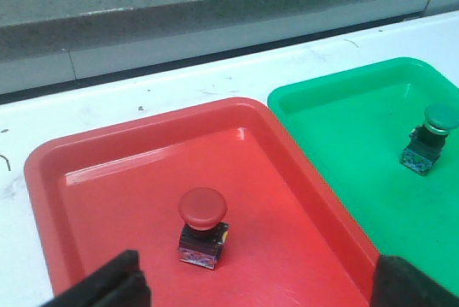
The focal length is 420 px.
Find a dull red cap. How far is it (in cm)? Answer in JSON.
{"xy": [201, 207], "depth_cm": 33.0}
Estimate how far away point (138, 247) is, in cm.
38.5
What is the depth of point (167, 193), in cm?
42.8
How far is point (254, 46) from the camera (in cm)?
61.4
